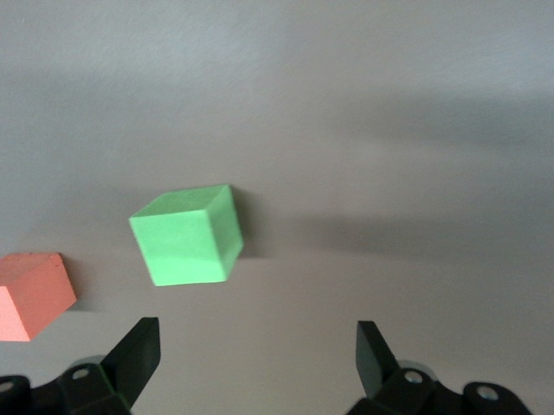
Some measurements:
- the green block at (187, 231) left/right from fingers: 57 mm left
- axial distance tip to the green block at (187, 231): 83 mm
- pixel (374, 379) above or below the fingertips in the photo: below
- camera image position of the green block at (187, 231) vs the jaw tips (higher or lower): higher
